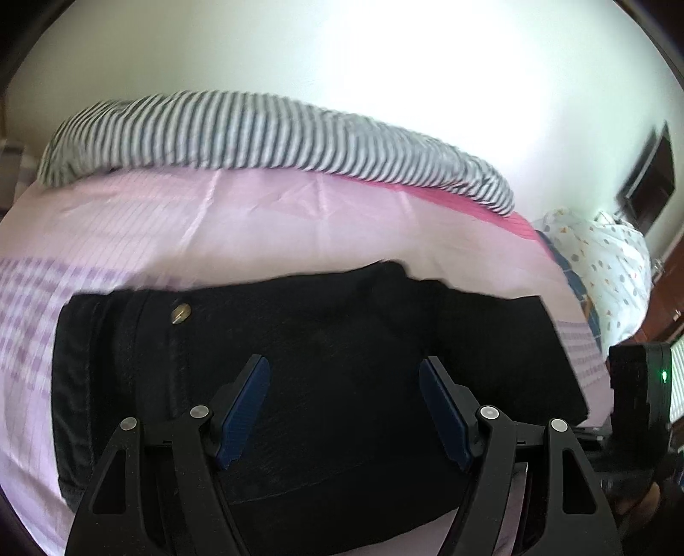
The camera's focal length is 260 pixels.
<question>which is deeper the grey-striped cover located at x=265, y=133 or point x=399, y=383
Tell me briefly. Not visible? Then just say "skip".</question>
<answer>The grey-striped cover located at x=265, y=133.</answer>
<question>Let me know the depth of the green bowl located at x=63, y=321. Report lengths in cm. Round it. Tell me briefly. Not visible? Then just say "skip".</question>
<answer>skip</answer>
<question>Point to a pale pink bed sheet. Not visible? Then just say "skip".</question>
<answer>x=257, y=222</answer>
